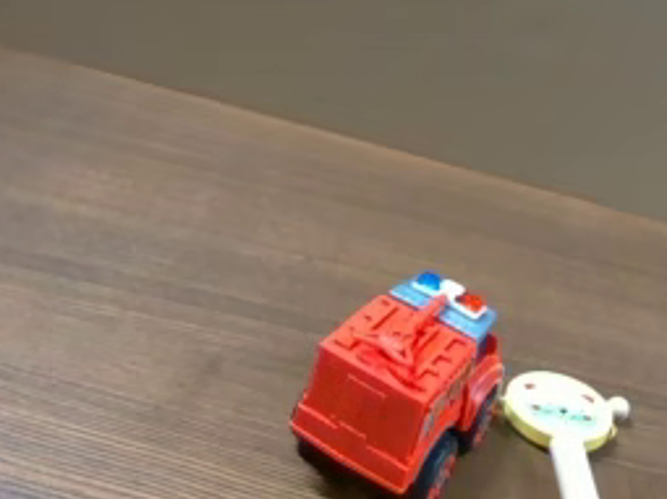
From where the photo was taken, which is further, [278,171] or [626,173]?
[626,173]

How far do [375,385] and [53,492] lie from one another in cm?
12.1

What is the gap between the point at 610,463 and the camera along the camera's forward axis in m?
0.38

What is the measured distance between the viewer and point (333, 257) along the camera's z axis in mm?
483

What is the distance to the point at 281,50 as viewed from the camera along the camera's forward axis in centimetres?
60.6

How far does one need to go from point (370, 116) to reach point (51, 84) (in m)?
0.23

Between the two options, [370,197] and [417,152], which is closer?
[370,197]

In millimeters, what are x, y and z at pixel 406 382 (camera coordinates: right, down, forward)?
(26, 46, 296)

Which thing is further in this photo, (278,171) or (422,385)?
(278,171)

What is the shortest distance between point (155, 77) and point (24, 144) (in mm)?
141

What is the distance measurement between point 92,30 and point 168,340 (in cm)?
32.6

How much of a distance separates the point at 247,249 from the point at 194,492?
0.17 m

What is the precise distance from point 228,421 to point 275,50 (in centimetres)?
33.0

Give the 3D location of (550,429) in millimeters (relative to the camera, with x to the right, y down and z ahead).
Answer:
(97, 80, 374)

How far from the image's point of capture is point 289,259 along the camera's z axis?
47.1 cm

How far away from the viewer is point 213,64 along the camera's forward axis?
2.042 ft

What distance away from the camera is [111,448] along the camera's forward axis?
33.1 cm

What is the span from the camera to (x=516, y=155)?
0.61 m

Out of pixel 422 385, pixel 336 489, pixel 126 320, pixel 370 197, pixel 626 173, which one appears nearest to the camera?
pixel 422 385

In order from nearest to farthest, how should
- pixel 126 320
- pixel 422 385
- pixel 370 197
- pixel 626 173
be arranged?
pixel 422 385 < pixel 126 320 < pixel 370 197 < pixel 626 173

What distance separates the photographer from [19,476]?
313 mm

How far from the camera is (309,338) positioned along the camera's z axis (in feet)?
1.36

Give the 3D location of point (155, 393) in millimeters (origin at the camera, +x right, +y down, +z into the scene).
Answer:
(-74, 60, 363)
